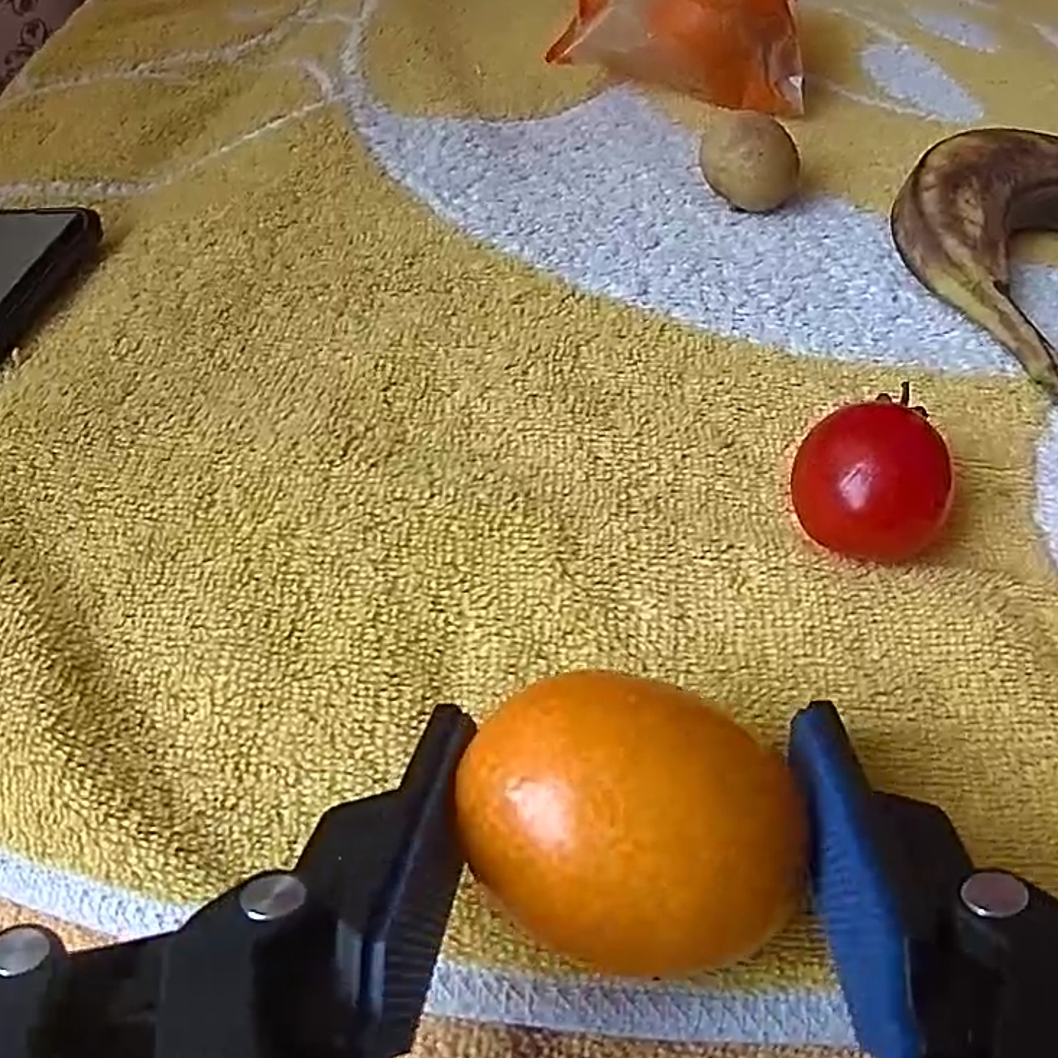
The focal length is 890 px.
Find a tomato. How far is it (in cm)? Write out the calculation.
Pixel: (870, 480)
Edge pixels: (849, 404), (894, 560)
Apparent span = √((894 - 849)² + (560 - 404)²) = 162 px
Actual span ≈ 2.8 cm
Depth = focal length × actual span / apparent span = 890 × 2.8 / 162 = 15.4 cm
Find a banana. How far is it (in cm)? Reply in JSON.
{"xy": [983, 187], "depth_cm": 20.8}
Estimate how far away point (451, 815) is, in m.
0.10
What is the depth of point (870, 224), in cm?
23.0
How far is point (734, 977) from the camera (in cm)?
10.9
